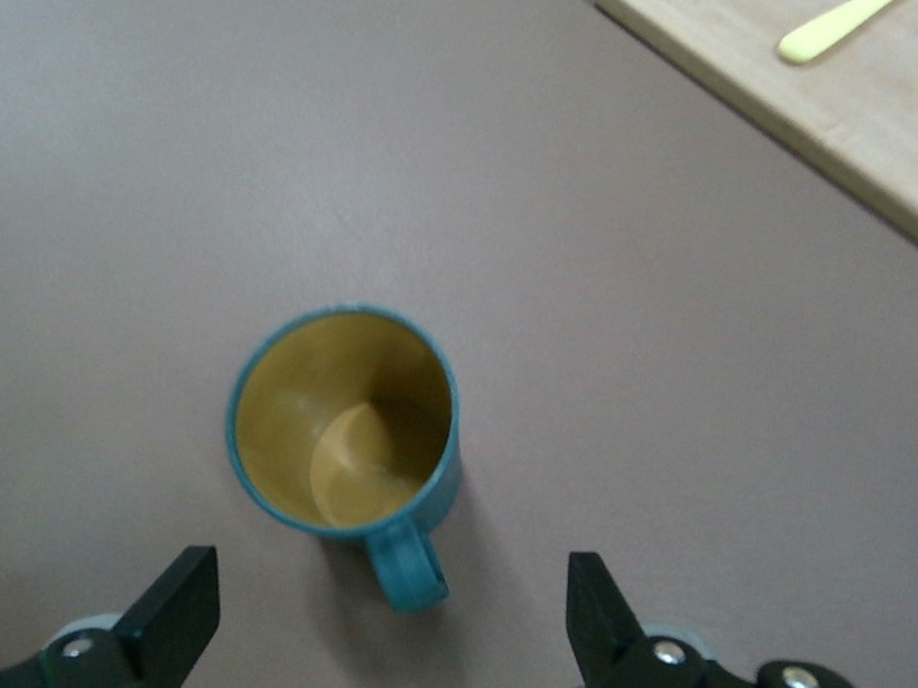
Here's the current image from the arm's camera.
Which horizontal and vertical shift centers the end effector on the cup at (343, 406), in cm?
3.3 centimetres left, 2.7 centimetres up
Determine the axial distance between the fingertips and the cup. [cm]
13.2 centimetres
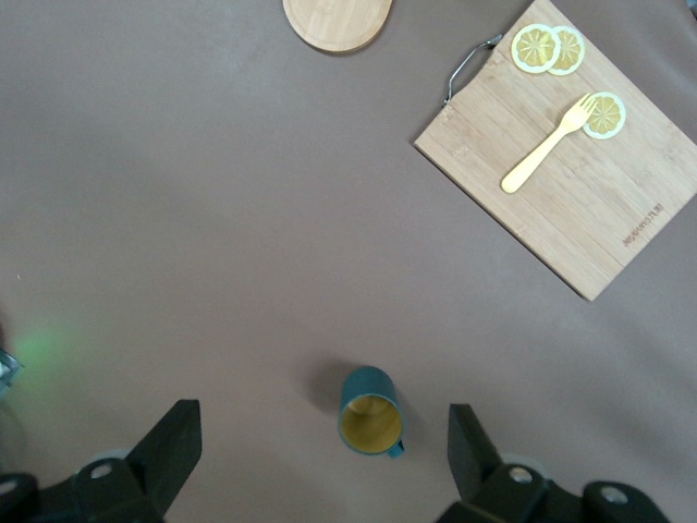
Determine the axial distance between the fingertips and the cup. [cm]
39.6 centimetres
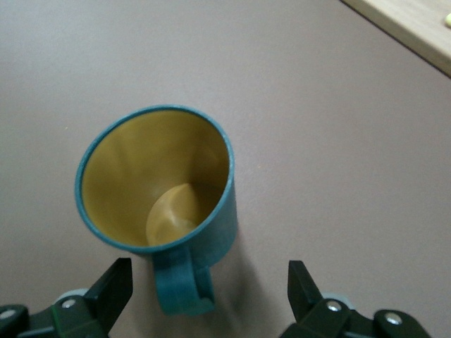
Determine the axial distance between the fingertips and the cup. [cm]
4.5 centimetres
